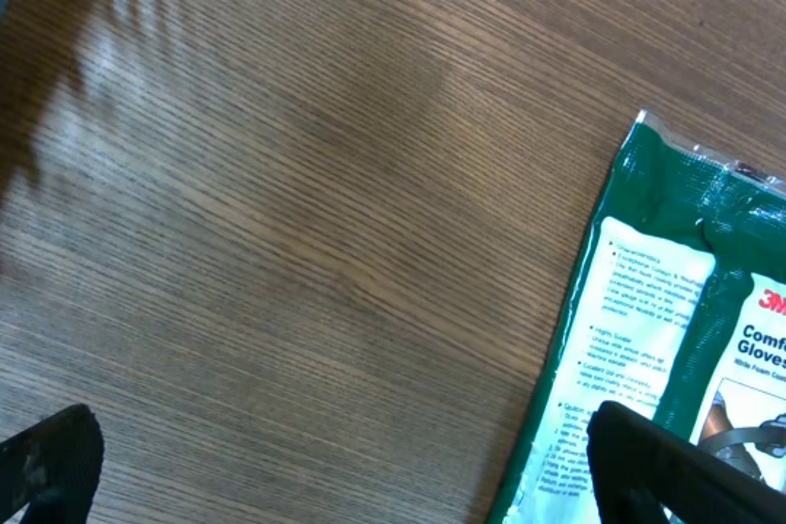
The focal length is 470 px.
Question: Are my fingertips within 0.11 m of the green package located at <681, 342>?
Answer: no

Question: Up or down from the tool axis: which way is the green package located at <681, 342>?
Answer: down

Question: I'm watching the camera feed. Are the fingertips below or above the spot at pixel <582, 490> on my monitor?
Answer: above

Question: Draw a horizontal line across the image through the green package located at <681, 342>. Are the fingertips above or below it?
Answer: below

